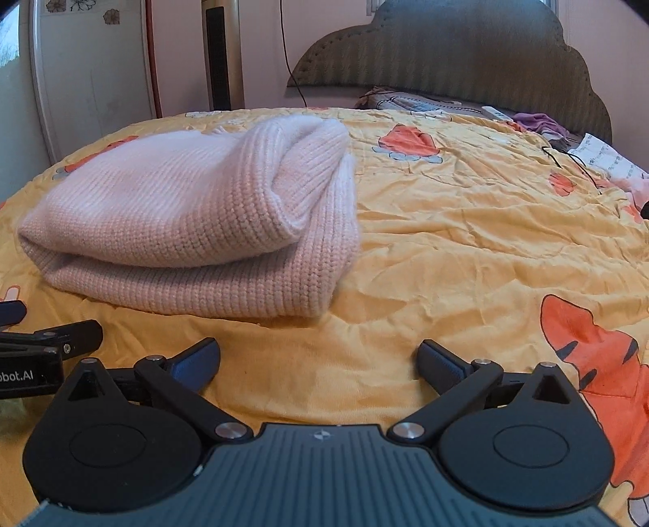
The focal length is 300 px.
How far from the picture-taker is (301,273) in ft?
0.450

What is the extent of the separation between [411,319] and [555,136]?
1.074 m

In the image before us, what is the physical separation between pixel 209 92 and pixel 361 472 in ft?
3.726

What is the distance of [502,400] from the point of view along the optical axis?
3.01 inches

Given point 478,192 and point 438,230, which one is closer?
point 438,230

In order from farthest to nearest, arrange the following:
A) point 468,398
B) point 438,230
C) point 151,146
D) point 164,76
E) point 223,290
point 164,76 → point 438,230 → point 151,146 → point 223,290 → point 468,398

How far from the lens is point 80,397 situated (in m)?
0.060

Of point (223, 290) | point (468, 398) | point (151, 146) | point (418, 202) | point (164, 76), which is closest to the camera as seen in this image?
point (468, 398)

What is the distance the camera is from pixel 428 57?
3.552 ft

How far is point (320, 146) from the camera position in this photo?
0.147 m

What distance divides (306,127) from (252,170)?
0.059m

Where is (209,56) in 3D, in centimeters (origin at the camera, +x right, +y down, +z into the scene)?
(-37.0, -72.5, 78.1)

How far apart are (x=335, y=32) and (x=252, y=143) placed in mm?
1366

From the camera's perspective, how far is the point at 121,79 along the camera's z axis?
0.929 meters

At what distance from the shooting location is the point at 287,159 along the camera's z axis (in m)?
0.139

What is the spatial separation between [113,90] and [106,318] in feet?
4.414

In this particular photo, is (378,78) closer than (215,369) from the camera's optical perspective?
No

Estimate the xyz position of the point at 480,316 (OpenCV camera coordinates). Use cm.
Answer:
(9.0, 2.5, 15.1)

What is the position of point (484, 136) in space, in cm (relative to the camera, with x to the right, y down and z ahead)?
(34.3, -28.0, 51.5)

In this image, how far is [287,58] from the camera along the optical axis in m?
1.147

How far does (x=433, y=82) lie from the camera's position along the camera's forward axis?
1.167 meters

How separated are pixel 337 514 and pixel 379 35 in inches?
59.65

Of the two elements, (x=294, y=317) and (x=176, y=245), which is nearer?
(x=176, y=245)
